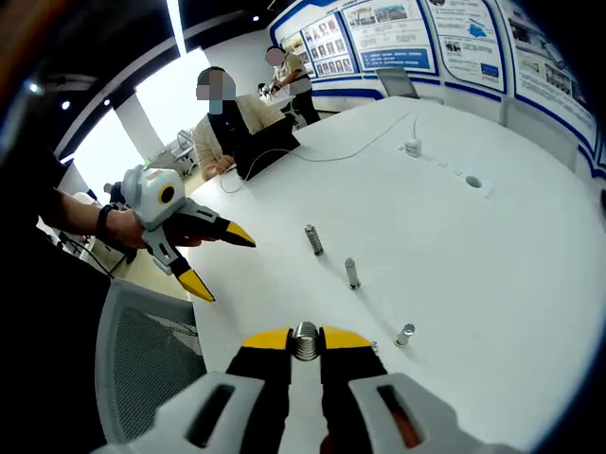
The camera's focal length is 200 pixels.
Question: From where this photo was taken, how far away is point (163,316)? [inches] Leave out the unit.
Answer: 10.2

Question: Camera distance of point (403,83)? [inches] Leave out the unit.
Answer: 52.7

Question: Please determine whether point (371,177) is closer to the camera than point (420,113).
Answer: Yes.

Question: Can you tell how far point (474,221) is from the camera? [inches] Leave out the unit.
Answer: 9.6

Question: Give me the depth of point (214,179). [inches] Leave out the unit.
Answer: 26.9

